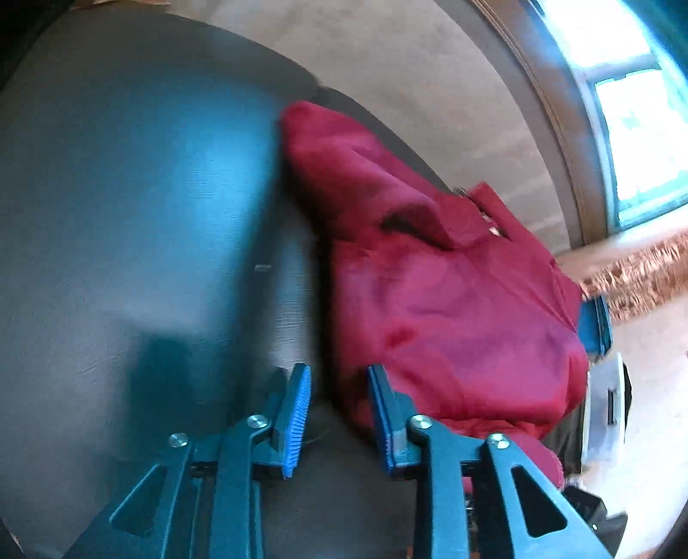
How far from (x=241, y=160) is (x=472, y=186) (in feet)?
2.06

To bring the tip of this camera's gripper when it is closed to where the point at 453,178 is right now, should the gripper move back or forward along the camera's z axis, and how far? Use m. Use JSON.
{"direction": "forward", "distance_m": 0.461}

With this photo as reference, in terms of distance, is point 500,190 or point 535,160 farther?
point 500,190

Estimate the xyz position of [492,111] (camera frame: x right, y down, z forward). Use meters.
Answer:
(0.336, -0.406, 0.401)

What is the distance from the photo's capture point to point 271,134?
8.41 inches

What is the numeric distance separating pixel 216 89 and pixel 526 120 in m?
0.61

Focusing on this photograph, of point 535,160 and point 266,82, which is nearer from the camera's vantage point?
point 266,82

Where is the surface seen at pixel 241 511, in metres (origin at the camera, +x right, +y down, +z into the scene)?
(-0.022, 0.049, 0.043)

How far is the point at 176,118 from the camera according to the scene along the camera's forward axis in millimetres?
151

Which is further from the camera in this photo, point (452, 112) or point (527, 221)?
point (527, 221)

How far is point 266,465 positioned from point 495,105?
66.7cm

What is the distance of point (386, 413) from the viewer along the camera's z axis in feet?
0.28

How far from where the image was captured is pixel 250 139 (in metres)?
0.20

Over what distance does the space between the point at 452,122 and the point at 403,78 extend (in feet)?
0.49

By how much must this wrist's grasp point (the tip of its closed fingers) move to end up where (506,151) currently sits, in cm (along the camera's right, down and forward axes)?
(40.4, -38.7, 34.4)

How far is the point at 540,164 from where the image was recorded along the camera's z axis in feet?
1.52

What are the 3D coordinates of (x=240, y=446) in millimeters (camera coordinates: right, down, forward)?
(-29, 44, 65)

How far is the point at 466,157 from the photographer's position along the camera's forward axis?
528mm

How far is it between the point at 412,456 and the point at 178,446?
73 mm

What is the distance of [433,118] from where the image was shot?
1.520ft

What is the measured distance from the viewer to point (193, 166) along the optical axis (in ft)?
0.51

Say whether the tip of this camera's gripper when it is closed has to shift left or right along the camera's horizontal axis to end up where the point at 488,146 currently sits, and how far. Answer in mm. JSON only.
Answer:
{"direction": "right", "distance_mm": 356}

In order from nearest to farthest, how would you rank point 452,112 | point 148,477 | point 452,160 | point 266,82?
point 148,477
point 266,82
point 452,112
point 452,160

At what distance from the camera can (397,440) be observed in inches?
2.91

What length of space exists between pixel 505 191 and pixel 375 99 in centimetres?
41.9

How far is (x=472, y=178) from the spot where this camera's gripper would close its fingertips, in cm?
66.0

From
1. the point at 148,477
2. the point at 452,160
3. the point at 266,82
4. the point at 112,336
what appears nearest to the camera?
the point at 148,477
